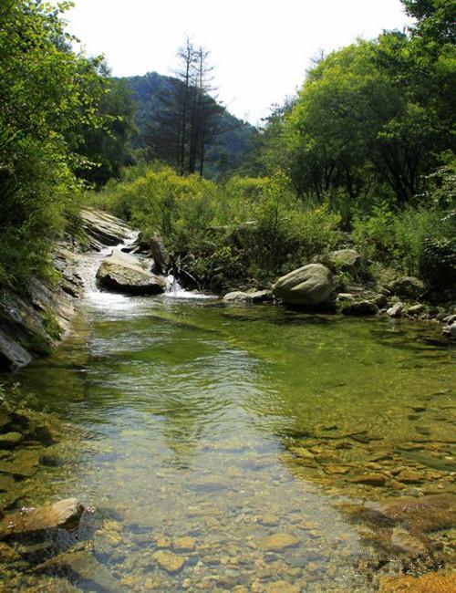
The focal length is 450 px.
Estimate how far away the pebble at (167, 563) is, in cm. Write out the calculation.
Edge pixels: (153, 555), (183, 566)
Actual span ~ 20.1 cm
Apparent span = sqrt((183 - 153)**2 + (566 - 555)**2) = 32 px
Depth = focal length * actual span / apparent span = 450 * 20.1 / 32 = 282.7 cm
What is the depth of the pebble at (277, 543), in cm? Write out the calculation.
Edge pixels: (262, 548), (296, 537)
Actual span ~ 23.6 cm
Apparent span = sqrt((296 - 262)**2 + (548 - 537)**2) = 36 px
Depth = focal length * actual span / apparent span = 450 * 23.6 / 36 = 295.0 cm
